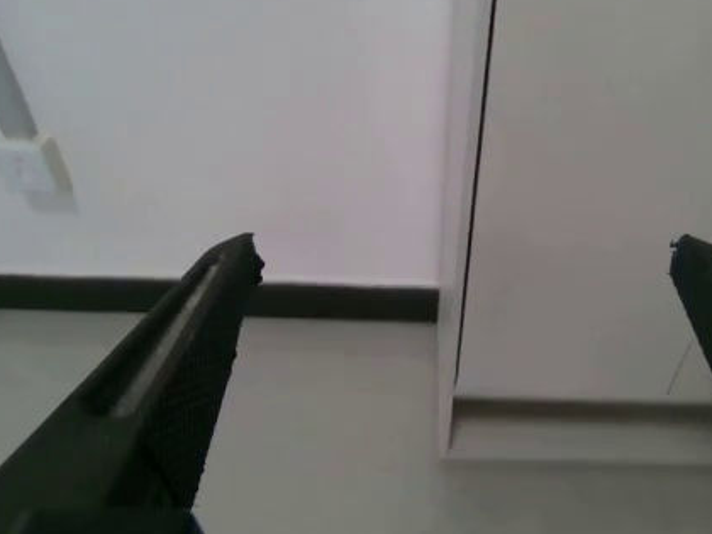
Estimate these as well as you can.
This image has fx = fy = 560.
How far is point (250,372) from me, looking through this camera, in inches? 34.7
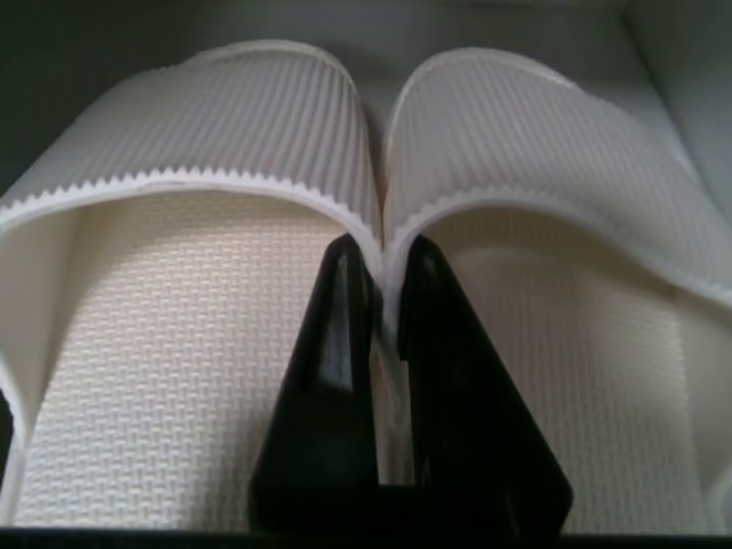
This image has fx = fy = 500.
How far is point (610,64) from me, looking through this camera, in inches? 8.8
